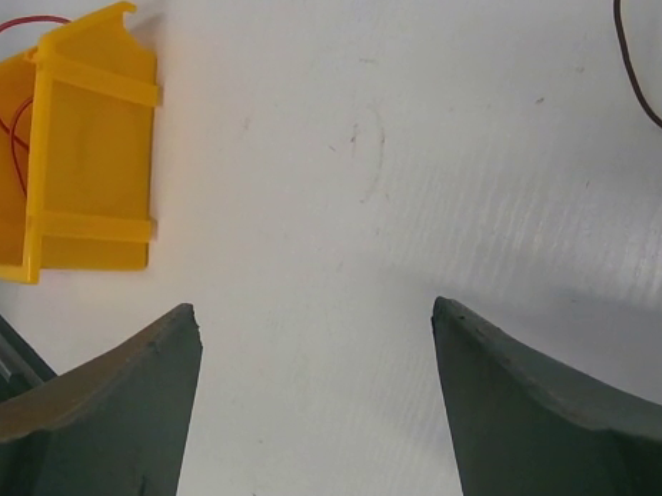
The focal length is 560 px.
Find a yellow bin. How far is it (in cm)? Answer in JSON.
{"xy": [80, 217], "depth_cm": 32.2}
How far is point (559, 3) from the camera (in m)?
0.20
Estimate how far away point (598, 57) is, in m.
0.19
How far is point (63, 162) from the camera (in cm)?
31.6
